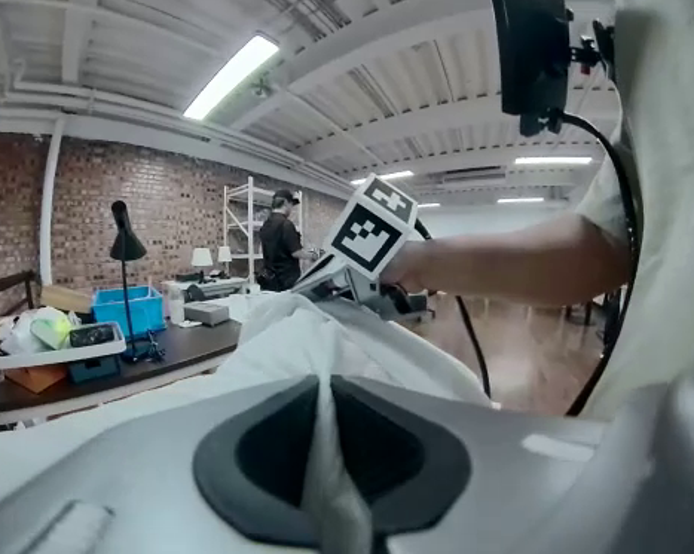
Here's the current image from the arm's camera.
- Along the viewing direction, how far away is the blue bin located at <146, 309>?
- approx. 71cm
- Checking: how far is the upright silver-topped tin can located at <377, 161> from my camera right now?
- no upright silver-topped tin can visible
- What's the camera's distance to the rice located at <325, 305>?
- can't see any rice
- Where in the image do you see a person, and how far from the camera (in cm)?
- <278, 242>, 182cm
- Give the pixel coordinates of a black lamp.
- <124, 236>
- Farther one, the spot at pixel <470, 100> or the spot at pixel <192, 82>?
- the spot at pixel <470, 100>
